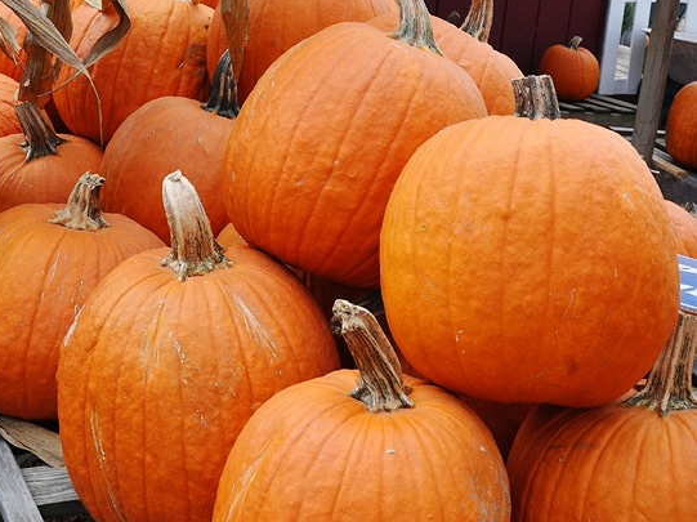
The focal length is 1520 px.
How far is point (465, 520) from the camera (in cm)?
129.2
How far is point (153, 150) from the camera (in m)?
1.858
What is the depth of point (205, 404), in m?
1.458
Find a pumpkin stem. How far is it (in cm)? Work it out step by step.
Location: (371, 357)
Edge pixels: (342, 299), (394, 409)
Apparent span = √((394 − 342)² + (409 − 299)²) = 122 px
Physical span ≈ 10.8 cm
Distance = focal length × physical span / apparent span = 1520 × 10.8 / 122 = 134.6 cm
